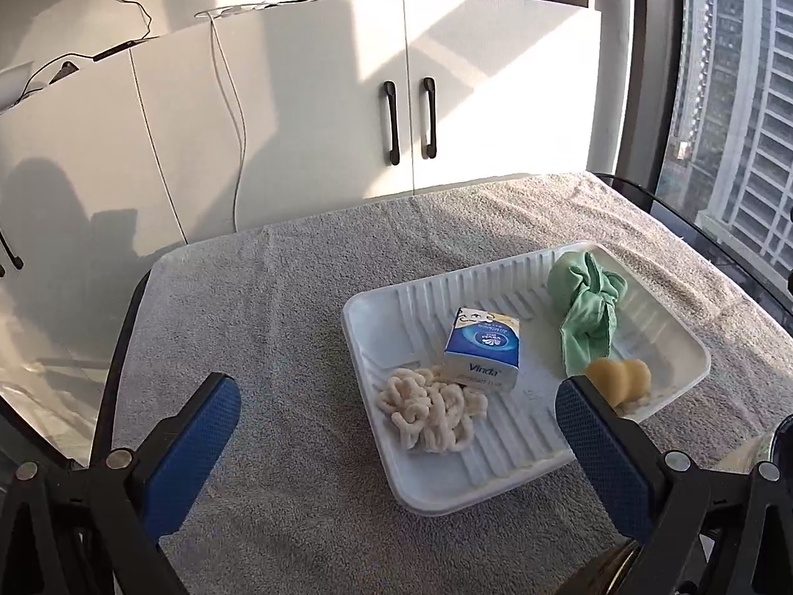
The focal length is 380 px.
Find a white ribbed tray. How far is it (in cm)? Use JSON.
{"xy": [530, 472], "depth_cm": 19.2}
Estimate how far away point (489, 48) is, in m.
0.513
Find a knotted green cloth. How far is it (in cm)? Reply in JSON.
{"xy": [583, 310], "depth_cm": 28.2}
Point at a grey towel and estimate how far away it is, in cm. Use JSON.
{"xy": [288, 493], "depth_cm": 21.7}
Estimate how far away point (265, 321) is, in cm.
34.7
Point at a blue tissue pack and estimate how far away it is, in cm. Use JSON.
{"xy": [483, 347], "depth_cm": 25.4}
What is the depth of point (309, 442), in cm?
24.9
